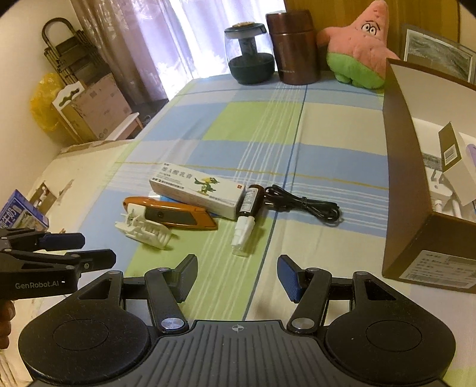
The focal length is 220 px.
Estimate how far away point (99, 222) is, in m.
0.348
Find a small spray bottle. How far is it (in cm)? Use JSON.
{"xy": [253, 199], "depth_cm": 27.0}
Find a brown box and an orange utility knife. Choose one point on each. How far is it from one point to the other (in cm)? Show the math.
Brown box: at (417, 242), depth ≈ 12.5 cm
Orange utility knife: at (171, 214), depth ≈ 28.4 cm
Offset across the image ≈ 22.1 cm
Depth offset = 28.4 − 12.5 = 15.9 cm
Distance = √(offset across the image² + depth offset²) = √(22.1² + 15.9²) = 27.2 cm
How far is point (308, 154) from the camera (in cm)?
32.5
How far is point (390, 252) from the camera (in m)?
0.180
